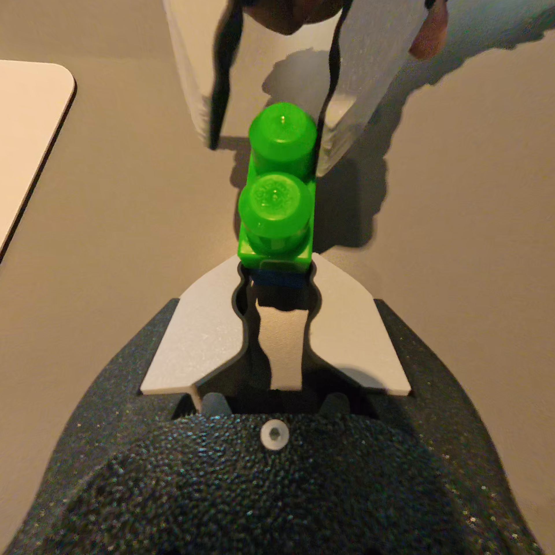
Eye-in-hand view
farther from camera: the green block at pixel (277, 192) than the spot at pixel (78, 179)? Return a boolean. false
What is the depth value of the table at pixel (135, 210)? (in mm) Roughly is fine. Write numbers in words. one hundred sixty-nine millimetres
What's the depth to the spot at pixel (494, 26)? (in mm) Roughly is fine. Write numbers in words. two hundred millimetres
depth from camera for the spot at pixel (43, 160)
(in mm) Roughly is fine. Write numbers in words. one hundred eighty-three millimetres
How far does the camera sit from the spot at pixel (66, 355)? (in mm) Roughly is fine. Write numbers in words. one hundred forty-five millimetres
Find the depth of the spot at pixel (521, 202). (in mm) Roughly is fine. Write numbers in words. one hundred fifty-nine millimetres
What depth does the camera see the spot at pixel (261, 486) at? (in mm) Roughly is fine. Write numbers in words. forty-two millimetres
